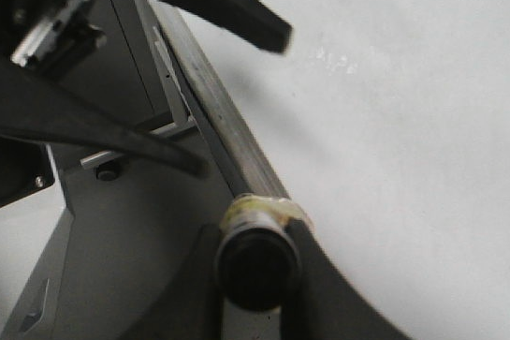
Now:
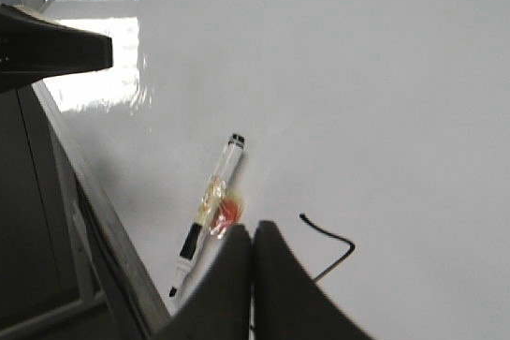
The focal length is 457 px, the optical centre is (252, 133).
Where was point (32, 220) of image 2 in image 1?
[114, 46]
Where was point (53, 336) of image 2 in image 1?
[154, 155]
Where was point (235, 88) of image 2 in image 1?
out of view
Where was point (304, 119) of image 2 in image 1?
out of view
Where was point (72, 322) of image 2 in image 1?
[169, 143]
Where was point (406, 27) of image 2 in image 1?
out of view
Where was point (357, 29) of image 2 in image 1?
out of view
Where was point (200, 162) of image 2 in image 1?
out of view
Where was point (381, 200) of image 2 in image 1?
out of view
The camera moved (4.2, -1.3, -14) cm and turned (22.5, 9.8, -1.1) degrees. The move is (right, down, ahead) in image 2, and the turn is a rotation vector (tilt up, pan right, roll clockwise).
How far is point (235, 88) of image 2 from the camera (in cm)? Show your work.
Same point in image 1: out of view, so can't triangulate
Depth by eye ≈ 45.8 cm
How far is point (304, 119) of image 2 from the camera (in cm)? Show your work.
Same point in image 1: out of view, so can't triangulate
Depth by eye ≈ 38.9 cm
